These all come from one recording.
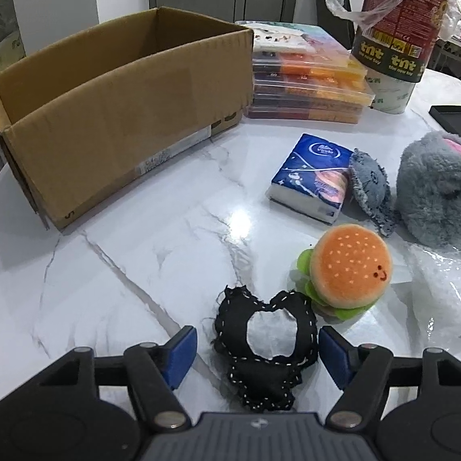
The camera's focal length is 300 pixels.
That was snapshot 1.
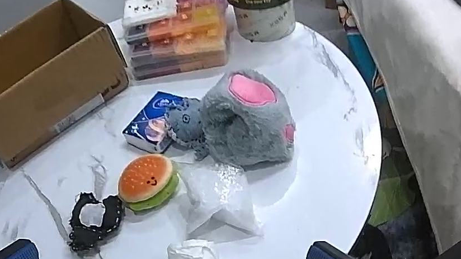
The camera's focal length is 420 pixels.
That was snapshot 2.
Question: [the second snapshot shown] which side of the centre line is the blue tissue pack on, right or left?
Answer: Left.

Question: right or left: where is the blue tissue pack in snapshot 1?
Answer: Right.

